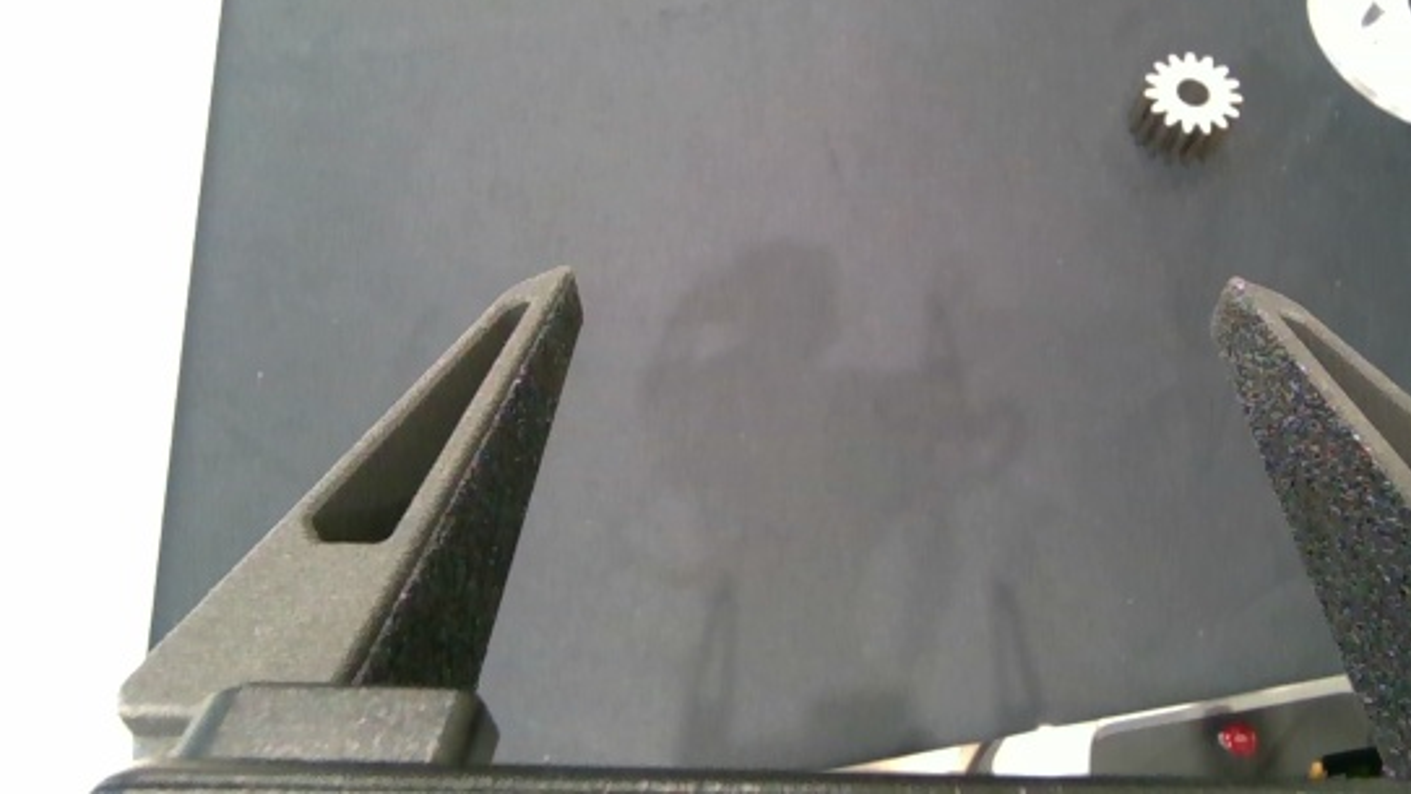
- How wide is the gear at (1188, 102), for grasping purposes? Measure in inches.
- ~1.6 inches
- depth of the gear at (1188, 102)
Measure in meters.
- ~0.383 meters
